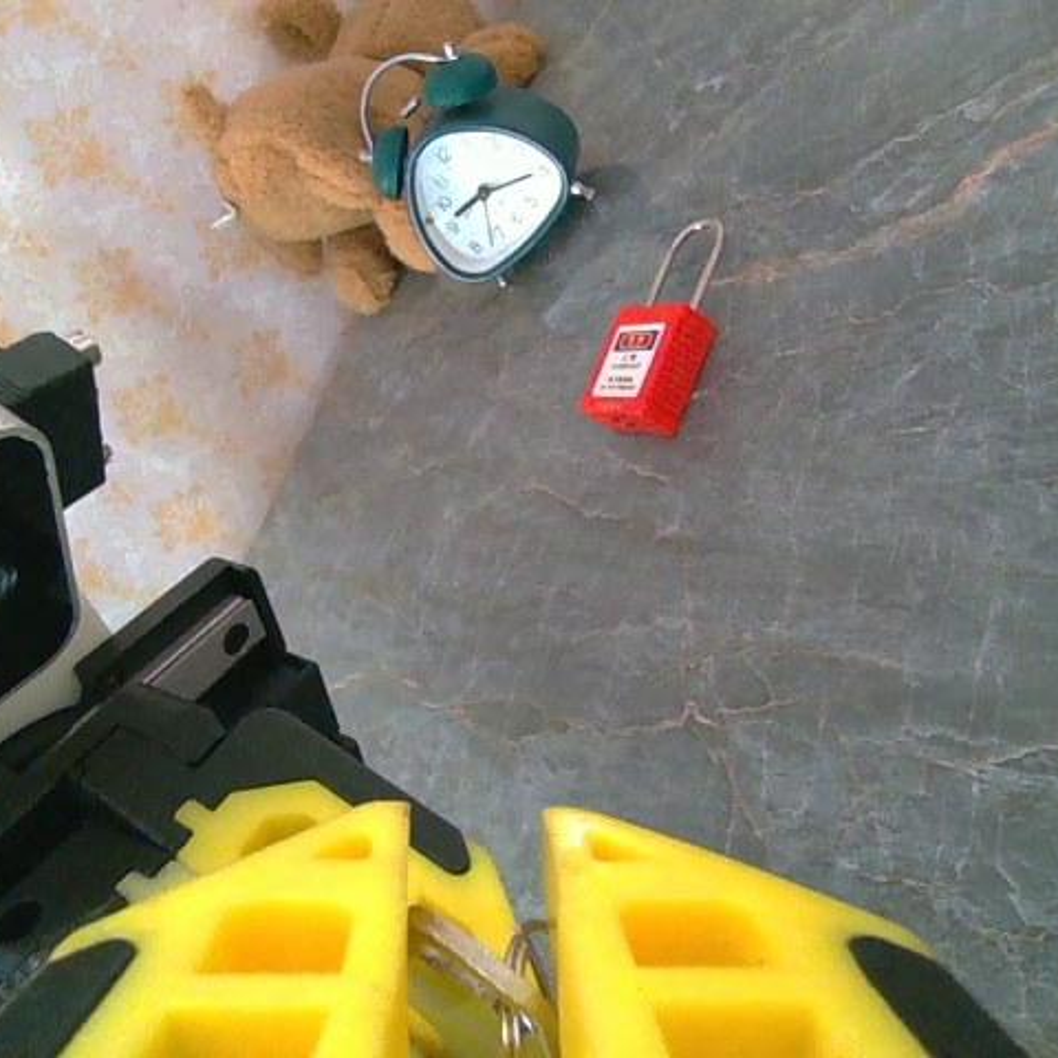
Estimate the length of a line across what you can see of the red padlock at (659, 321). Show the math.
Physical span ≈ 3.7 cm
Edge pixels: (625, 308), (711, 343)
Span in the image = sqrt((711 - 625)^2 + (343 - 308)^2) = 93 px
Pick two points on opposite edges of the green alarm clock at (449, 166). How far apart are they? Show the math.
Physical span ≈ 7.9 cm
Edge pixels: (408, 210), (524, 91)
Span in the image = sqrt((524 - 408)^2 + (210 - 91)^2) = 166 px
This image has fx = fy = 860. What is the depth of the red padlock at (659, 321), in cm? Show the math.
Distance = focal length * physical span / span in the image = 860 * 3.7 / 93 = 34.2 cm
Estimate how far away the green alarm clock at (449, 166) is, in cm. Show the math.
Distance = focal length * physical span / span in the image = 860 * 7.9 / 166 = 40.9 cm
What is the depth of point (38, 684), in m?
0.138
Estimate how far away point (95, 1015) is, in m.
0.056
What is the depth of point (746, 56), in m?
0.373
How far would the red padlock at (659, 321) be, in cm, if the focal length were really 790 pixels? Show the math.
Distance = focal length * physical span / span in the image = 790 * 3.7 / 93 = 31.4 cm
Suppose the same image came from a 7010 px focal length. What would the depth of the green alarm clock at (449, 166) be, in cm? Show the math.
Distance = focal length * physical span / span in the image = 7010 * 7.9 / 166 = 333.6 cm
